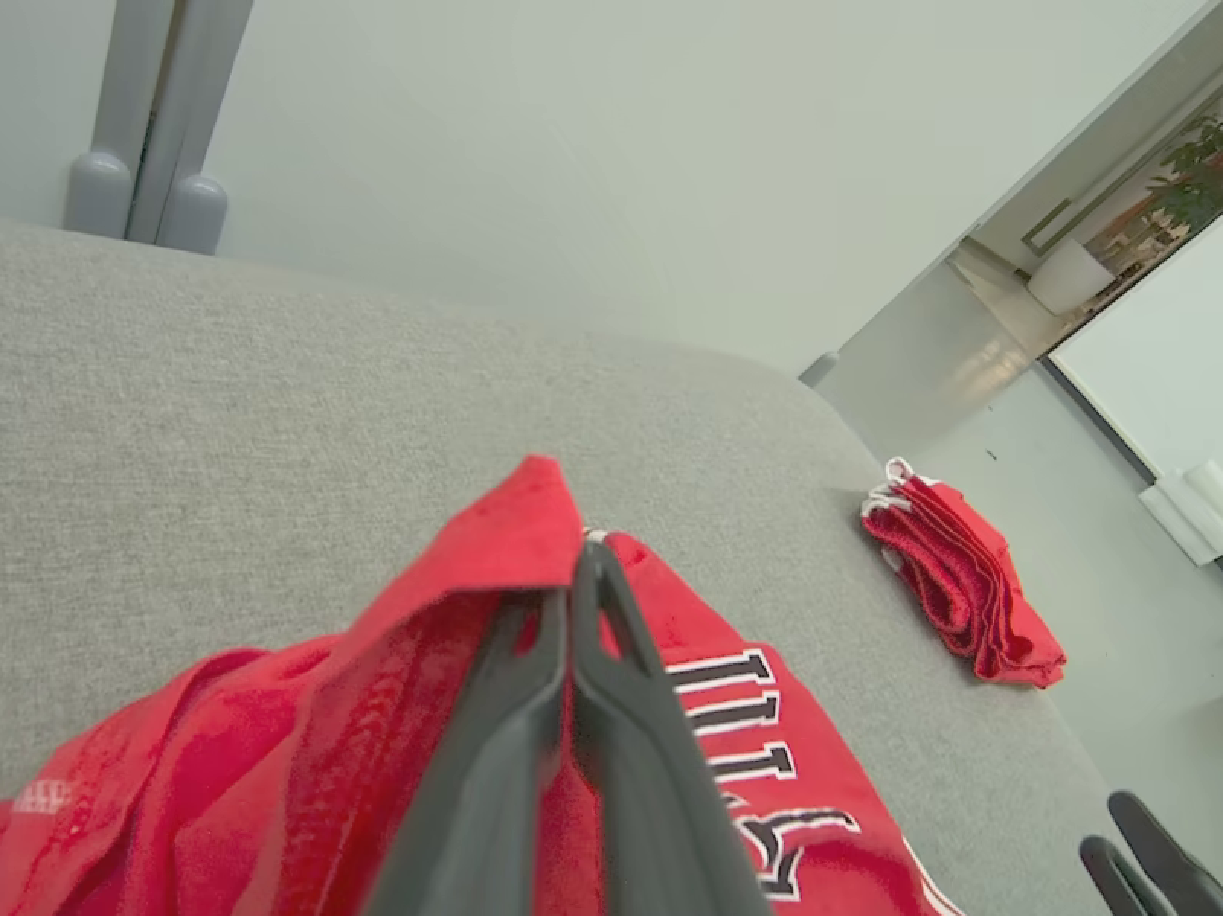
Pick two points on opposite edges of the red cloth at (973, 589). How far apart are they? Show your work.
Actual size: about 19.3 cm
Edge pixels: (888, 468), (1042, 687)
Size in pixels = sqrt((1042 - 888)^2 + (687 - 468)^2) = 268 px
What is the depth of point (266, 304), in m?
0.340
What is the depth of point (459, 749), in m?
0.071
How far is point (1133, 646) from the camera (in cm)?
204.2
